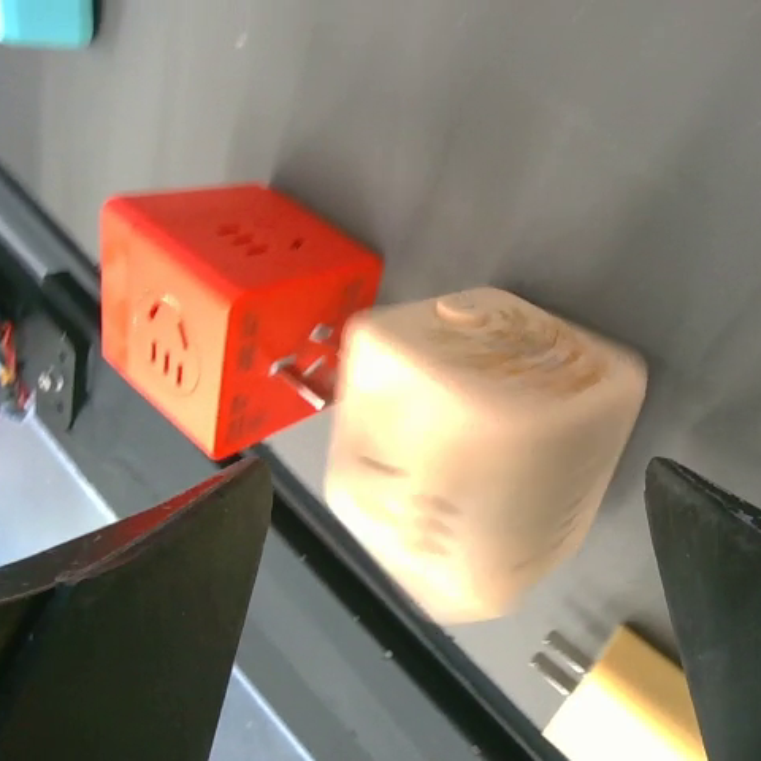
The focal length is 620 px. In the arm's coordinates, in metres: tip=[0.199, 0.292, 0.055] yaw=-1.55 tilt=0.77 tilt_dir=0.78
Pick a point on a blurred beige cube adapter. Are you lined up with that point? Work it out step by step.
Blurred beige cube adapter: at (474, 452)
Spot straight below the gripper: (458, 470)
Error right in the image: about 0.013 m
Error up in the image: about 0.014 m
Image right, in the arm's axes = (cos(yaw), sin(yaw)) = (cos(-1.55), sin(-1.55)) = (0.021, -1.000)
Image up, in the arm's axes = (-sin(yaw), cos(yaw)) = (1.000, 0.021)
Move = error right * image right + error up * image up = 0.013 * (0.021, -1.000) + 0.014 * (1.000, 0.021) = (0.014, -0.013) m
Goal = tip + move = (0.199, 0.292) + (0.014, -0.013) = (0.213, 0.279) m
Distance to move = sqrt(0.014^2 + (-0.013)^2) = 0.019 m
Lined up (within 0.02 m)? 0.019 < 0.02, so yes
